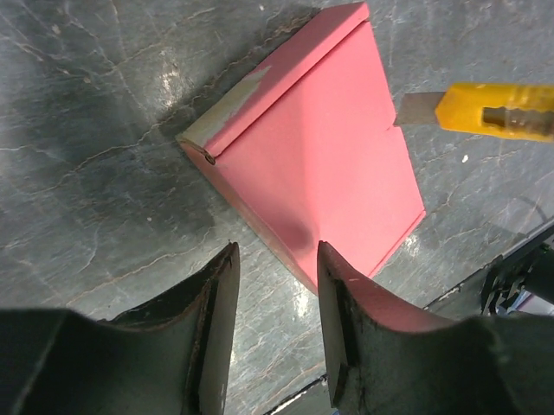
end effector to the yellow utility knife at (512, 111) axial = 2.4 centimetres
the yellow utility knife L-R distance from jaws = 8.7 centimetres right
